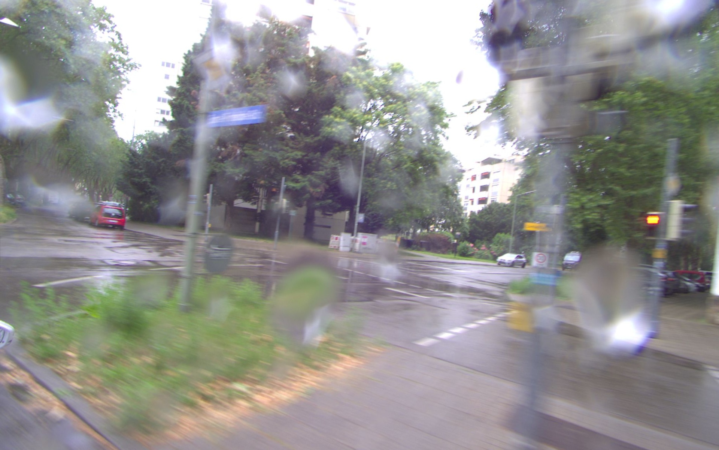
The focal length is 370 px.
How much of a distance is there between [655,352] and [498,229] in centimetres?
5727

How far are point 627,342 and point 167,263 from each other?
38.2 ft

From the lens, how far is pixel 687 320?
36.6ft

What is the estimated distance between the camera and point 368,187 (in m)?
30.1

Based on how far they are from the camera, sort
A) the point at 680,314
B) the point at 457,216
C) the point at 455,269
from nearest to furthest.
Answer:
the point at 680,314 → the point at 455,269 → the point at 457,216

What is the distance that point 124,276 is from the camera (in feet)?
25.4

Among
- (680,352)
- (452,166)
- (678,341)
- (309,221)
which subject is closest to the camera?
(680,352)

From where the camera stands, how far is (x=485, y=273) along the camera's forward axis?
79.4ft

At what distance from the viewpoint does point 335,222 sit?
43.8m

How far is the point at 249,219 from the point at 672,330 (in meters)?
39.9

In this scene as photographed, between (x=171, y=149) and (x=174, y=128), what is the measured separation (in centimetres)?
242

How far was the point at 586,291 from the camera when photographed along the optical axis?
548 inches

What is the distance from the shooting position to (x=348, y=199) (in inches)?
1220

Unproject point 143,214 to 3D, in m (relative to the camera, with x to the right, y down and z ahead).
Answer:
(-22.44, -2.06, 38.13)

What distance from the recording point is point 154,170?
1300 inches

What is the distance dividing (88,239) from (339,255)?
1396 cm

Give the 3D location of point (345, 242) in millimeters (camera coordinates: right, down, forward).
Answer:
(-1173, 532, 27701)

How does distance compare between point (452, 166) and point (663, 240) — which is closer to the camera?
point (663, 240)

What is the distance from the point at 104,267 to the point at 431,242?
4496 centimetres

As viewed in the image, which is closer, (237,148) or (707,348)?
(707,348)

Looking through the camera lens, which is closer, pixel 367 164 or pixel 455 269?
pixel 455 269

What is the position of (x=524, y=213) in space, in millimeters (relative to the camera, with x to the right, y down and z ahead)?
(26520, -3409, 60016)

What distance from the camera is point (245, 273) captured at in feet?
34.8
